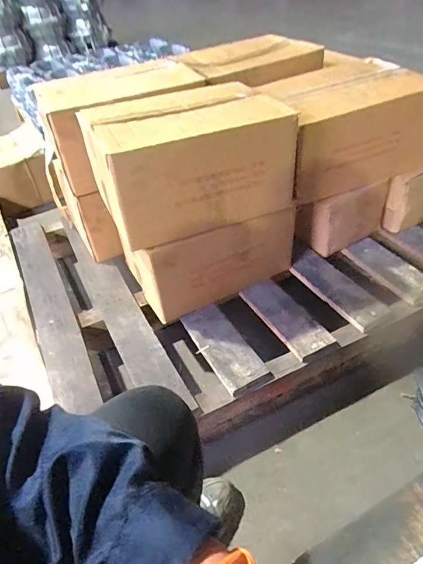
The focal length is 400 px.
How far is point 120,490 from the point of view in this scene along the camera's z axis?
262mm

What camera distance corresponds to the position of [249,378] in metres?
0.800

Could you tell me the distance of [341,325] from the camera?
890 mm

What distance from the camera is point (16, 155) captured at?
151.8 cm

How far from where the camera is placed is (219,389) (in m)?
0.798

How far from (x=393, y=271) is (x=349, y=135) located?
0.344 meters

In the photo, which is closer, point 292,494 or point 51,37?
point 292,494

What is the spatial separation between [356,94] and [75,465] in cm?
94.1

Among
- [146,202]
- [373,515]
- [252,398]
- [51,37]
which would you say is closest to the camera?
[373,515]

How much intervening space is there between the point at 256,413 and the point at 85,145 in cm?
69.1

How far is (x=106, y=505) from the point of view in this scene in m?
0.257

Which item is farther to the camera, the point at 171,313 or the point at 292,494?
the point at 171,313

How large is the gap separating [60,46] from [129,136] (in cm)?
179.9

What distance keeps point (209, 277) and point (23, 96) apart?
4.836 ft

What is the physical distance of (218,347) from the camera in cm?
86.3

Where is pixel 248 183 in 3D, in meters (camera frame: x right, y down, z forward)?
(0.073, -0.196, 0.803)

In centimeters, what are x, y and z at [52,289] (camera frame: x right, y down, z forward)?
(-40.6, 1.9, 103.0)

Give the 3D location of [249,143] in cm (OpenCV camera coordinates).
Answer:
(7.2, -25.9, 75.2)

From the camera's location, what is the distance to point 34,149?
1525 mm

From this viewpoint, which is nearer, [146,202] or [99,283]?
[146,202]

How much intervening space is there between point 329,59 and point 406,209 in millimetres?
451

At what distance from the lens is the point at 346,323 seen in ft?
2.920

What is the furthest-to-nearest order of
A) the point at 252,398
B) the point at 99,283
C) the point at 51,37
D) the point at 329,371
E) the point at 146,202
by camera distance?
the point at 51,37, the point at 99,283, the point at 329,371, the point at 252,398, the point at 146,202
